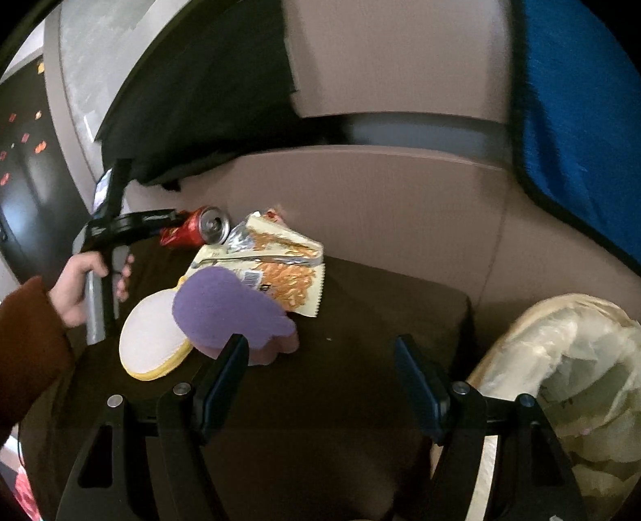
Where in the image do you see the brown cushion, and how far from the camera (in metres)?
(362,321), 0.194 metres

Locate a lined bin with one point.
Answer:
[566,362]

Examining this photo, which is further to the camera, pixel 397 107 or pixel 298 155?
pixel 298 155

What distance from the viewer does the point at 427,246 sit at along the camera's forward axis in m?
0.193

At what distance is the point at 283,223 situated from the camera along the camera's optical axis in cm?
27.0

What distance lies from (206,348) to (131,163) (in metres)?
0.254

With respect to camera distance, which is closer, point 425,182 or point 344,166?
point 425,182

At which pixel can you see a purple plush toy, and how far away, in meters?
(224, 313), 0.175 meters

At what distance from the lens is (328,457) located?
0.117 m

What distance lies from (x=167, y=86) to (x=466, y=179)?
0.315 m

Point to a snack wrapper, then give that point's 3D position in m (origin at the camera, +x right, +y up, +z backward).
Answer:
(281, 260), at (-0.039, 0.000, -0.246)

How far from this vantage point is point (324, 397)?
150 millimetres

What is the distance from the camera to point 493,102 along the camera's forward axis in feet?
0.324

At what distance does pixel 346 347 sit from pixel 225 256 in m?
0.176

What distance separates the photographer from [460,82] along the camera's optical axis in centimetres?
10.3

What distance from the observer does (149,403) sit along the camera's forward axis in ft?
0.208

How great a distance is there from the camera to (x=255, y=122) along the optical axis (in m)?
0.186

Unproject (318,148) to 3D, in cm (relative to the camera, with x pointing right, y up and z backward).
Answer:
(-0.1, 9.5, -19.8)

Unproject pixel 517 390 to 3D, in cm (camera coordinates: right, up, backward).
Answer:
(11.5, -7.4, -9.7)

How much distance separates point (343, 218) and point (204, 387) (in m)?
0.186

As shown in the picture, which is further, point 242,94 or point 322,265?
point 322,265
